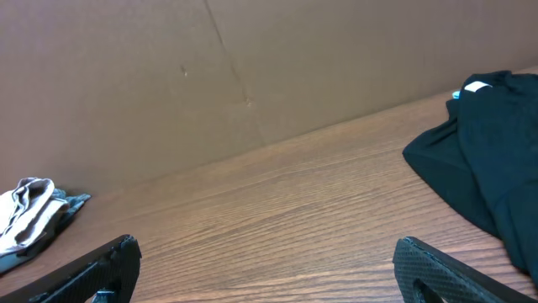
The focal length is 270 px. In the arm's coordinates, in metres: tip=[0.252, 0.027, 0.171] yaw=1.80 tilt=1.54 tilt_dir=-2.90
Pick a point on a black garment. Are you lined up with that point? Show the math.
Black garment: at (473, 156)
Where the gripper would land, going straight down: below the picture
Error right in the picture ≈ 0.209 m
Error up in the picture ≈ 0.227 m
Picture right, in the arm's axes = (cos(yaw), sin(yaw)) = (cos(1.80), sin(1.80)) = (-0.227, 0.974)
Picture up, in the arm's axes = (-sin(yaw), cos(yaw)) = (-0.974, -0.227)
Move = error right × picture right + error up × picture up = 0.209 × (-0.227, 0.974) + 0.227 × (-0.974, -0.227) = (-0.269, 0.152) m
Target = tip + move = (0.252, 0.027) + (-0.269, 0.152) = (-0.017, 0.179) m
Length of the move = √((-0.269)² + 0.152²) = 0.309 m
Lined up (within 0.02 m)? 0.309 ≥ 0.02, so no
